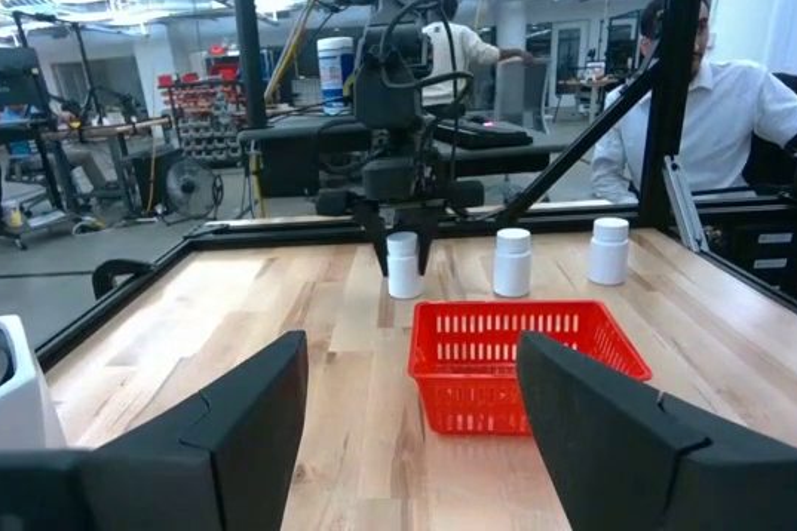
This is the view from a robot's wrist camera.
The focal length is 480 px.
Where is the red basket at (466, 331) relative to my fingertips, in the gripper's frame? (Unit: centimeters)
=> right: 8 cm / down: 16 cm / forward: 31 cm
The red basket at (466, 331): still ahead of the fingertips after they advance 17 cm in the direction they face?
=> yes
